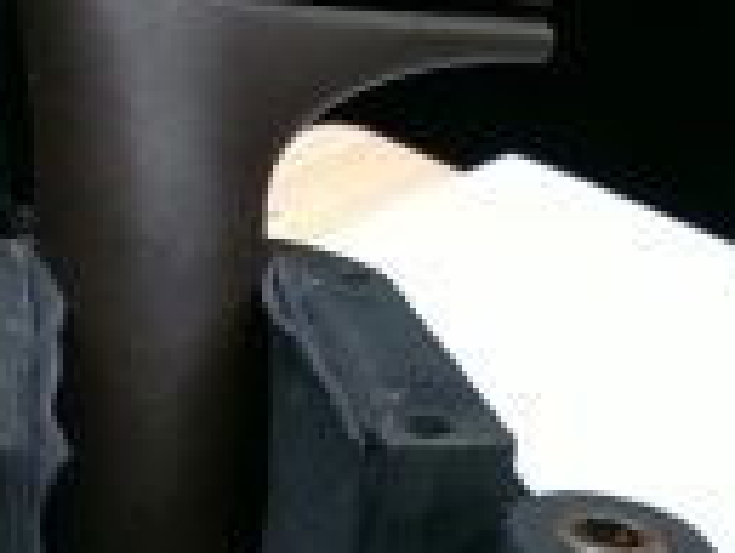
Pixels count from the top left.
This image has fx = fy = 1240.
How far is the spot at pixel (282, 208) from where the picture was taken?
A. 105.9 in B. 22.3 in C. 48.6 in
B

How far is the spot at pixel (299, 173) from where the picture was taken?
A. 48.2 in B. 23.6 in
B

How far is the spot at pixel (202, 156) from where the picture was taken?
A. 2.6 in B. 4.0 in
B

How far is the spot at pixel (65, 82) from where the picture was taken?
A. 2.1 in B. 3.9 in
B

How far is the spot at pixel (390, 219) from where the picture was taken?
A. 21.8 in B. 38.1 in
A

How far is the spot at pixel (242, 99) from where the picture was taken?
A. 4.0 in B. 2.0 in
A

